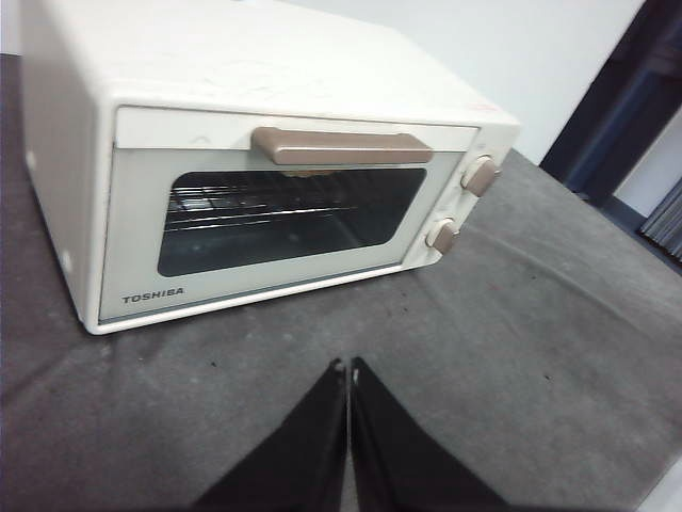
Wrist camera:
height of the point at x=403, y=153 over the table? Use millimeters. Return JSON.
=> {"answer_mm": 191}
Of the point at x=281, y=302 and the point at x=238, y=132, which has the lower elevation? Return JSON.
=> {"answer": "point at x=281, y=302"}
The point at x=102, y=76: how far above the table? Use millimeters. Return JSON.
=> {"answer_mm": 203}
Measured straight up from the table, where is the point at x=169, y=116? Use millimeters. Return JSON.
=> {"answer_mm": 193}
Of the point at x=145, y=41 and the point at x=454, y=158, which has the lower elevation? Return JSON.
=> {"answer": "point at x=454, y=158"}
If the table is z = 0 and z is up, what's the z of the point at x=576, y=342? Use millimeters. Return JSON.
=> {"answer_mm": 0}
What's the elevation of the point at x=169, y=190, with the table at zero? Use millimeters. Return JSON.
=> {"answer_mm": 145}
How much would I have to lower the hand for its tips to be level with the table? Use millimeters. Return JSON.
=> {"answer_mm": 225}
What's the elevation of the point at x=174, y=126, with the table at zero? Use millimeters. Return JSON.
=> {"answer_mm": 188}
